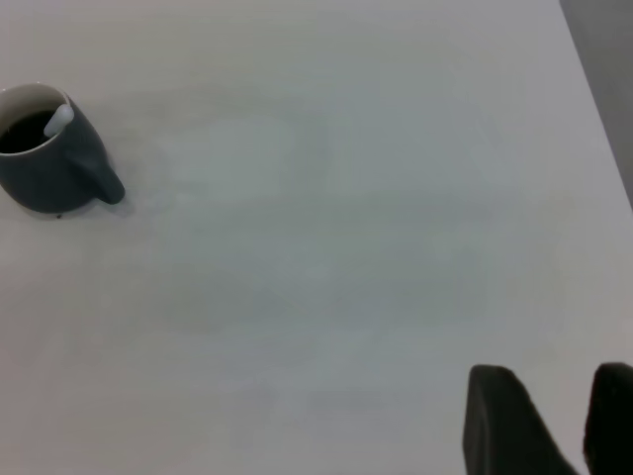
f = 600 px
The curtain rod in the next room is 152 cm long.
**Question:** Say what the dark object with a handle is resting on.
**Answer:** It is resting on a pale, smooth tabletop.

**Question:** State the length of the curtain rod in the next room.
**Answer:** 152 cm

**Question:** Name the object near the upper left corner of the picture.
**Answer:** A dark grey mug

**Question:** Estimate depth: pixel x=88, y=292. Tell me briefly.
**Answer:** 20.2 inches from the camera.

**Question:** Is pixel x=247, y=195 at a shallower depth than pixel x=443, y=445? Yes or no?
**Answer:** no

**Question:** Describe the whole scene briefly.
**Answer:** A dark grey mug with something pale at its rim sits on a mostly empty, light-coloured table. Two black gripper fingers reach in from the lower right, and a grey area shows past the table's edge at the upper right.

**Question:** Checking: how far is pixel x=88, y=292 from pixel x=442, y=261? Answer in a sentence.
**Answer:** That's roughly 12.0 inches.

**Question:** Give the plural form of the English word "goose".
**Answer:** The plural of "goose" is "geese".

